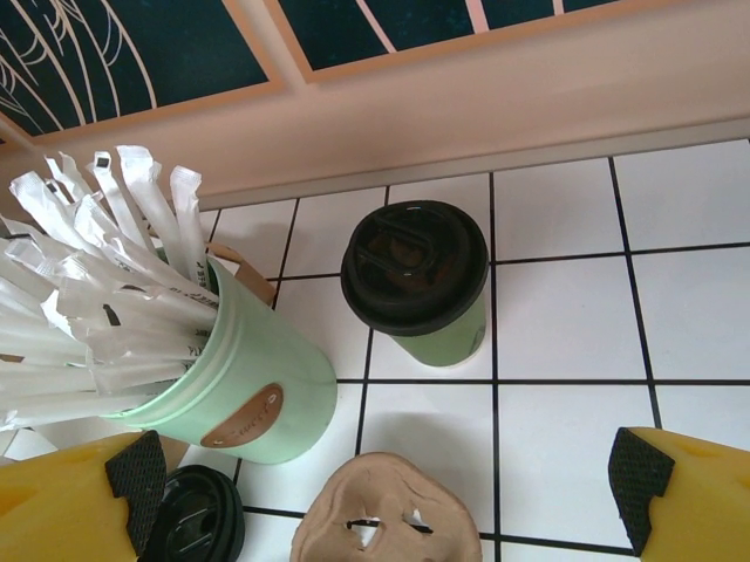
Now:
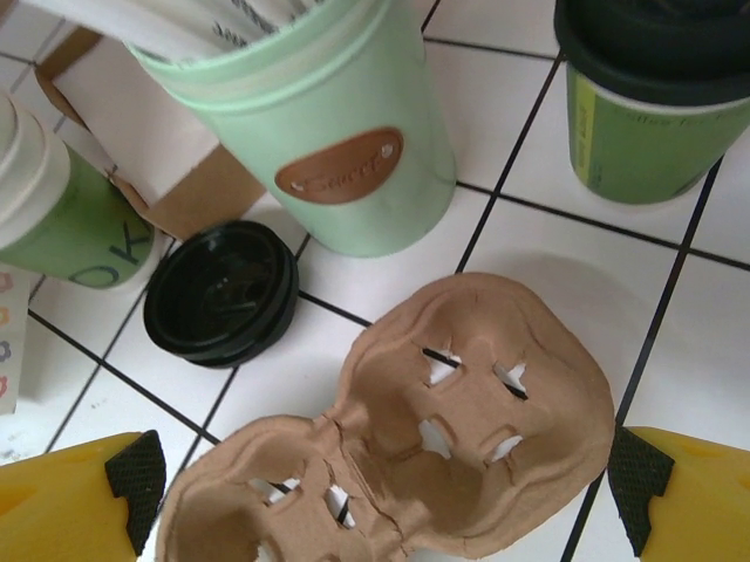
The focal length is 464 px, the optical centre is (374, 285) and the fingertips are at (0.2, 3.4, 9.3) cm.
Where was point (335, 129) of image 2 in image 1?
[236, 401]
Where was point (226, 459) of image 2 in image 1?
out of view
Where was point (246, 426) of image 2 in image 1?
out of view
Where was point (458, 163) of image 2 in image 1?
[333, 365]
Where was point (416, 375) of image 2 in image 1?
[349, 545]
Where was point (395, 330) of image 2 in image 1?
[319, 519]
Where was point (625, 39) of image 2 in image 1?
[387, 310]
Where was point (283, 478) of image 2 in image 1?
out of view
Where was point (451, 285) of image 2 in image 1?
[347, 470]
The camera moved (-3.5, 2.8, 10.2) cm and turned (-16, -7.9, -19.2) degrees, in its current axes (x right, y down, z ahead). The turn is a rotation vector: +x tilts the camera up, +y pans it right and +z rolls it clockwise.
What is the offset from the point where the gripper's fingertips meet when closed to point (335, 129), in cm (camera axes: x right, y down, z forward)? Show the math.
Match in image 1: (236, 401)
Lens distortion: small
Corrected for the turn = (236, 401) rotated by (16, 7.9, 19.2) degrees = (297, 231)
Disparity in y = 231 - 129 = 102 px
Pixels from centre = 231 - 285 = -54 px
Depth = (focal length * move down - pixels from centre * move ahead) / disparity = (464 * 2.8 - (-54) * 10.2) / 102 = (1299.2 - (-550.8)) / 102 = 1850 / 102 = 18.1 cm
Right of the camera = (x - centre x) * depth / focal length = (335 - 374) * 18.1 / 464 = -1.5 cm
Down from the camera = (y - centre y) * depth / focal length = (129 - 285) * 18.1 / 464 = -6.1 cm
Offset = (right, down, depth) - fingertips = (-1.5, -6.1, 18.1) - (0.2, 3.4, 9.3) = (-1.7, -9.5, 8.8) cm
Is that point where the fingertips would close? no
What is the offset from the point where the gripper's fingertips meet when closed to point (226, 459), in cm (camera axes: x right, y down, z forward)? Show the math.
Match in image 1: out of view, so can't triangulate
Depth ~ 21.9 cm
Right of the camera = (x - centre x) * depth / focal length = (226 - 374) * 21.9 / 464 = -7.0 cm
Down from the camera = (y - centre y) * depth / focal length = (459 - 285) * 21.9 / 464 = 8.2 cm
Offset = (right, down, depth) - fingertips = (-7.0, 8.2, 21.9) - (0.2, 3.4, 9.3) = (-7.2, 4.8, 12.6) cm
Is that point where the fingertips would close? no
